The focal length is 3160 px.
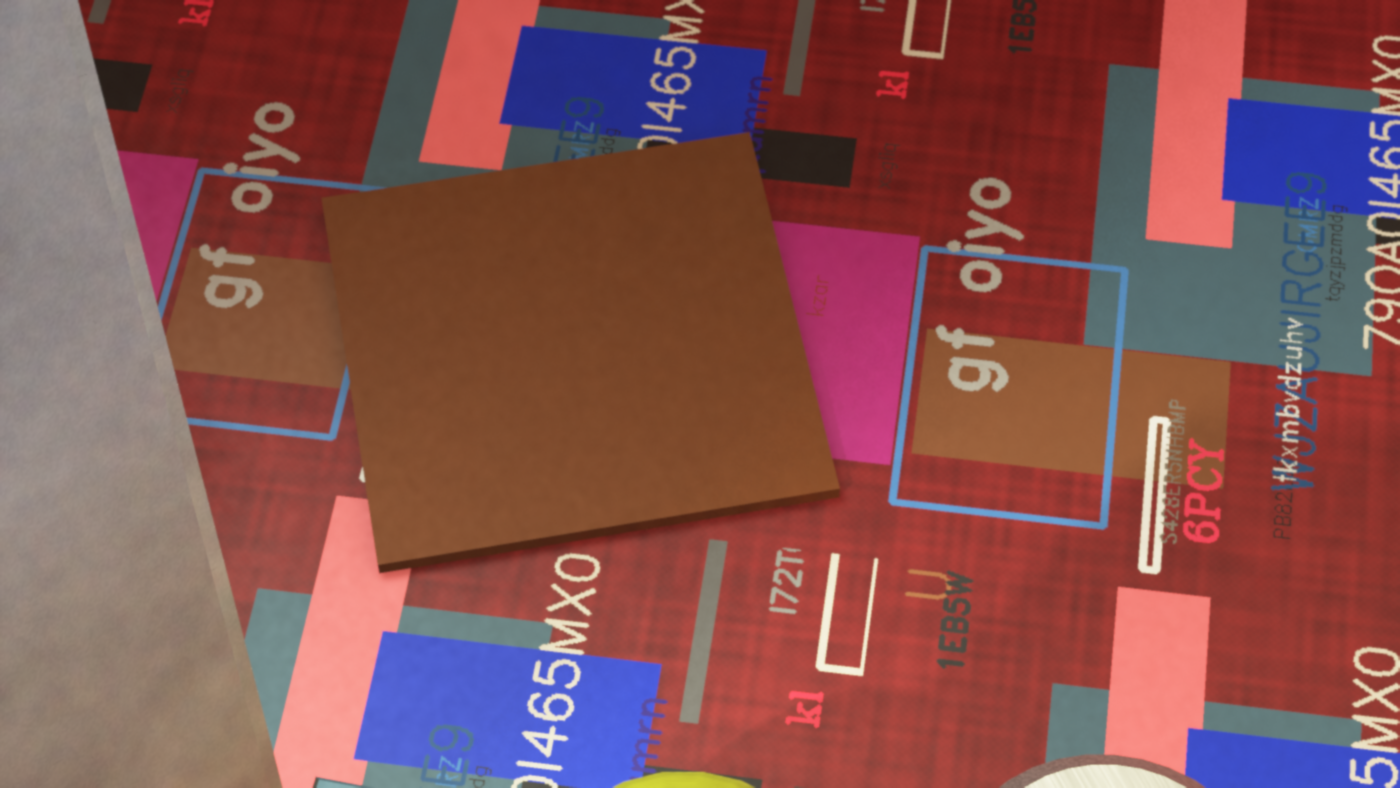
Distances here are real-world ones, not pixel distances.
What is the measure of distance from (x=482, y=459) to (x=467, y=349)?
3.0 centimetres

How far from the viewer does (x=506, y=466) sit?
70.1 centimetres

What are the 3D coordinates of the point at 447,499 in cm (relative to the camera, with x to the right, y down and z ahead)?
(-5.6, 2.3, 69.6)

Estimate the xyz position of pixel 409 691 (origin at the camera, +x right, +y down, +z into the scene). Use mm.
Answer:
(-62, 63, 674)

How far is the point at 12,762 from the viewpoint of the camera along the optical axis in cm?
54.0

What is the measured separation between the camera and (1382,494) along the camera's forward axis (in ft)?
2.29

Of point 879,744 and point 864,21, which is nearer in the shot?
point 879,744

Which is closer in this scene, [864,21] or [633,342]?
[633,342]

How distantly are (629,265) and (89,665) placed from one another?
22.0cm

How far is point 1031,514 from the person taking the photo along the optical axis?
2.287 ft

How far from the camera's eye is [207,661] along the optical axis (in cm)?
58.5

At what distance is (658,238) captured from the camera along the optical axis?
736 millimetres

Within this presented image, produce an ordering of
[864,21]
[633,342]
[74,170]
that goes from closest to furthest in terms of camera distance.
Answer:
[74,170], [633,342], [864,21]

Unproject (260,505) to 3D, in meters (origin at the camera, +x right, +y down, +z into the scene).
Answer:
(-0.097, 0.025, 0.700)

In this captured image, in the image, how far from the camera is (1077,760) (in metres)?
0.52

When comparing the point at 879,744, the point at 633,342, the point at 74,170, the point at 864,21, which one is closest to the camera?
the point at 74,170

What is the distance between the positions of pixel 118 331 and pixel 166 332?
0.23 meters

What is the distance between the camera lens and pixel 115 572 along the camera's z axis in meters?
0.54

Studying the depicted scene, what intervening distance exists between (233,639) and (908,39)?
0.26 meters

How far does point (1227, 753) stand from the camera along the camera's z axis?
2.176 ft

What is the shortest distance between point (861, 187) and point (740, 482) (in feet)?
0.30

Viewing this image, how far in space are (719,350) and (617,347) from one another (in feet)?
0.08
